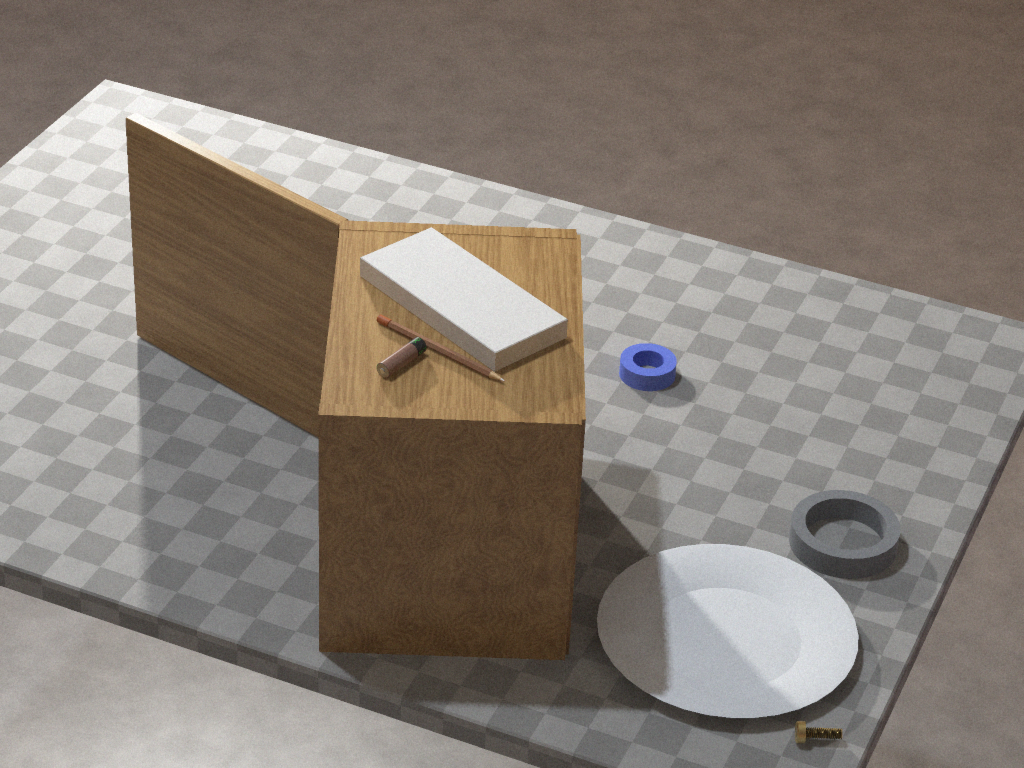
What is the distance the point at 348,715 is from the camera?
3423 mm

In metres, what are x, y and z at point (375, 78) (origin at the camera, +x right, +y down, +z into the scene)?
(-0.255, -0.570, 4.810)

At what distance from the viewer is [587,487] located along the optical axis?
2466 millimetres

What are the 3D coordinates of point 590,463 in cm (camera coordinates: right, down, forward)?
(7.6, 7.7, 249.6)

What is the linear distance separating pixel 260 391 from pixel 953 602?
57.33 inches

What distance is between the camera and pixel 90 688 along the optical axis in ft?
11.302

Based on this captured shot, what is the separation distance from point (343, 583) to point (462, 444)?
0.183 meters

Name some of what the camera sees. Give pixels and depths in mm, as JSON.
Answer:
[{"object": "plate", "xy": [727, 630], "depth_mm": 2301}, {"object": "box", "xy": [463, 298], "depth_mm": 2219}]

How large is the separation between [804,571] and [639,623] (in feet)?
0.556

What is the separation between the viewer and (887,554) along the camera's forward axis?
2374 mm

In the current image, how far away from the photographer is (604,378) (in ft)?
8.567

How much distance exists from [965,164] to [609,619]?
8.322 ft

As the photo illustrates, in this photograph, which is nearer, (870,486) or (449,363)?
(449,363)

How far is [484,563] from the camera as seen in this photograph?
86.68 inches

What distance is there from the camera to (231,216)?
244.3 centimetres

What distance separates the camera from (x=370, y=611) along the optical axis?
7.330 feet

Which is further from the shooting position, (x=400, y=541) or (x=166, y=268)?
(x=166, y=268)

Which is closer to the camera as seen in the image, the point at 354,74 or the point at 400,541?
the point at 400,541
